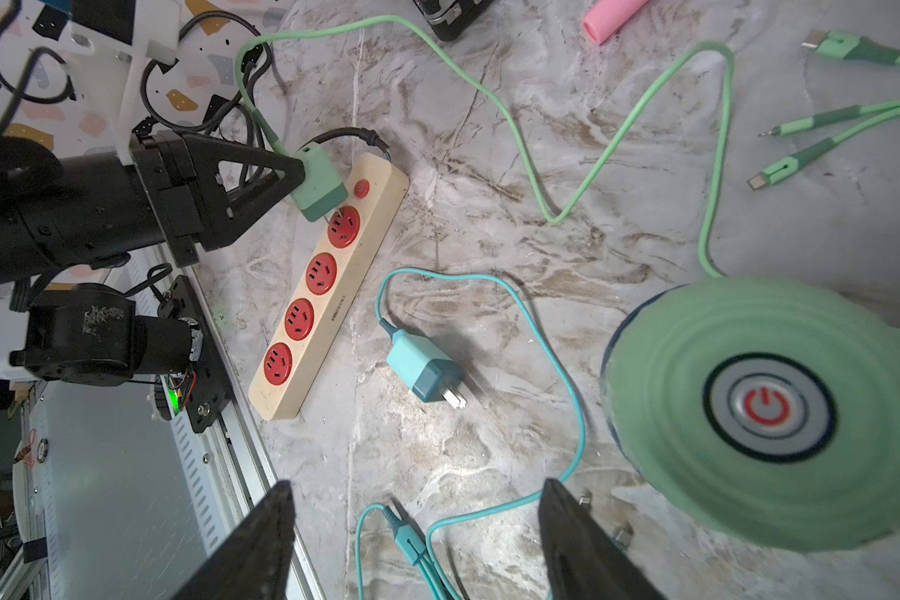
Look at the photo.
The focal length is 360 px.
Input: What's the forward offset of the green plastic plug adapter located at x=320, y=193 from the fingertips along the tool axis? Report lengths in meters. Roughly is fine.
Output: 0.23 m
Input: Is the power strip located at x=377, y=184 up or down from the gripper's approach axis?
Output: up
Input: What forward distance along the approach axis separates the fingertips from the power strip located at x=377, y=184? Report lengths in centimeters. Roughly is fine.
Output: 25 cm
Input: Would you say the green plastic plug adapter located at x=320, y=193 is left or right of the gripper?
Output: left
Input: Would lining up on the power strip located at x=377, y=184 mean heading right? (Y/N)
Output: N
